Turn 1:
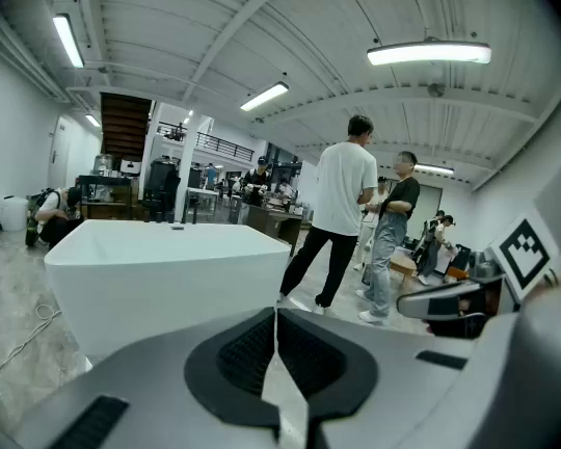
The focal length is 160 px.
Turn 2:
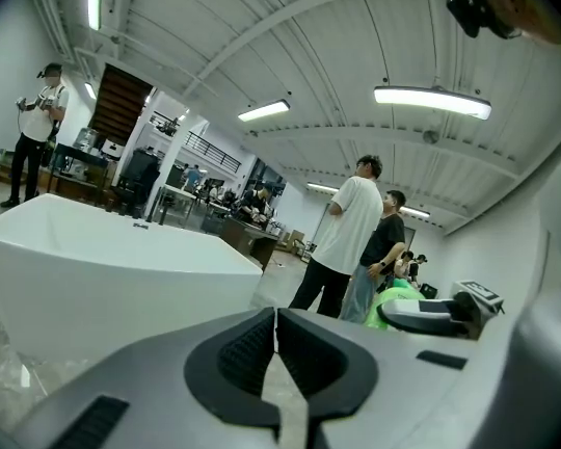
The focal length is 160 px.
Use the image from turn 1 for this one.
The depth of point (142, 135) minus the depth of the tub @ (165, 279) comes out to 7.4 ft.
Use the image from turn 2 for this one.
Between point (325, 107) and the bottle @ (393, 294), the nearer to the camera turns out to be the bottle @ (393, 294).
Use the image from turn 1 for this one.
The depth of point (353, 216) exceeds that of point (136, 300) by 2.1 ft.
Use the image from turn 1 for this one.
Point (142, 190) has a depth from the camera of 9.3 ft.
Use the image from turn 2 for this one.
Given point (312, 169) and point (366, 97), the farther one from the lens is point (312, 169).
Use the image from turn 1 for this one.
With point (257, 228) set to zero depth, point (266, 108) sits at 2.8 ft.
